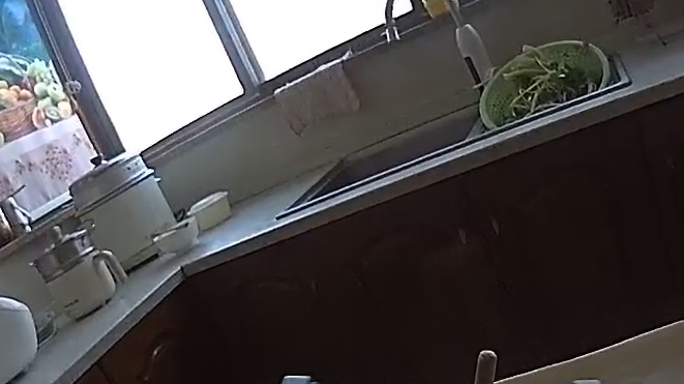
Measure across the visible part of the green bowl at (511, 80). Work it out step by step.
Physical size ~ 29.7 cm
Edge pixels: (481, 98), (604, 55)
Apparent size = sqrt((604 - 481)**2 + (98 - 55)**2) = 130 px
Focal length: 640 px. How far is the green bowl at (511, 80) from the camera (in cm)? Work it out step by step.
Distance = focal length * physical size / apparent size = 640 * 29.7 / 130 = 146.2 cm
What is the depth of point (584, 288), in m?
1.248
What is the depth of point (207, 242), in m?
1.545
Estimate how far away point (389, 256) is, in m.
1.313
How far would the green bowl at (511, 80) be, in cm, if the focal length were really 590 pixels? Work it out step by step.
Distance = focal length * physical size / apparent size = 590 * 29.7 / 130 = 134.8 cm
